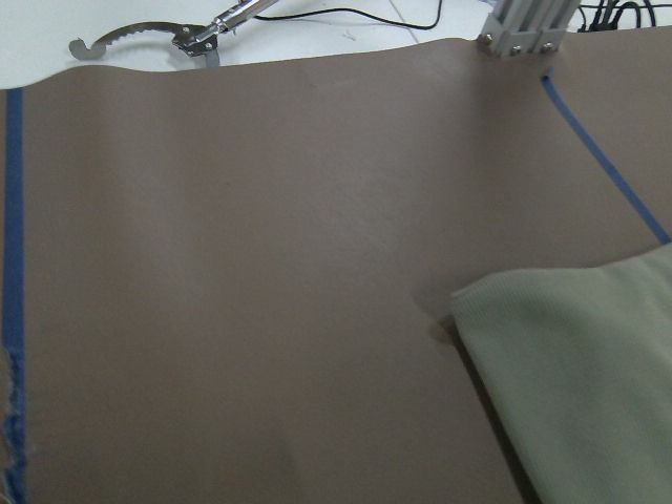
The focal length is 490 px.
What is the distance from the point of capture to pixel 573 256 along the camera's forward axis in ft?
1.033

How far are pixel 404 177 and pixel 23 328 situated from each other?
9.40 inches

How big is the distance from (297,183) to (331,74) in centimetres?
11.7

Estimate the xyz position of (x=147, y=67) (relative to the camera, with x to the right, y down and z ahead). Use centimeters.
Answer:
(-19.9, -19.7, 51.4)

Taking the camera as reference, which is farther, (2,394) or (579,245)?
(579,245)

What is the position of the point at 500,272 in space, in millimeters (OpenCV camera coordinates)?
(101, 11, 300)

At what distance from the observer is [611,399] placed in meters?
0.263

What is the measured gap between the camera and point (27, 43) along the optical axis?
51.0 cm

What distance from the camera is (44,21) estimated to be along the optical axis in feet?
1.750

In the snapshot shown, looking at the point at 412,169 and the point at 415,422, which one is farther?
the point at 412,169

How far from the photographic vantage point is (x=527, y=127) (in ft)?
1.244

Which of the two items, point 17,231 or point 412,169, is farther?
point 412,169

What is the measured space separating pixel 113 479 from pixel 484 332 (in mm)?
199

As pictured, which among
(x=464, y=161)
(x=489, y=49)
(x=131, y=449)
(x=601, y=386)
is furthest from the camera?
(x=489, y=49)

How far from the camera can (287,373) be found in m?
0.249

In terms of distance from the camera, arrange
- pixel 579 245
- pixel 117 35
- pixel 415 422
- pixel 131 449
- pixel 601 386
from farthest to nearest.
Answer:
pixel 117 35, pixel 579 245, pixel 601 386, pixel 415 422, pixel 131 449

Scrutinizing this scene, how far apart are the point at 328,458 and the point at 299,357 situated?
0.168 ft

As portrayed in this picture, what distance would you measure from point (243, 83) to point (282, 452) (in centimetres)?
26.1

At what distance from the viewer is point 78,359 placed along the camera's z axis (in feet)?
0.782

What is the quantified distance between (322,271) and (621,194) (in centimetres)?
23.0

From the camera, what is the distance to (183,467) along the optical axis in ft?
0.718

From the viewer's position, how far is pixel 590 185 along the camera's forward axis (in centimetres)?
35.3

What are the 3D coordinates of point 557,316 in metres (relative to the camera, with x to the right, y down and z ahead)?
(0.130, 0.036, 0.288)
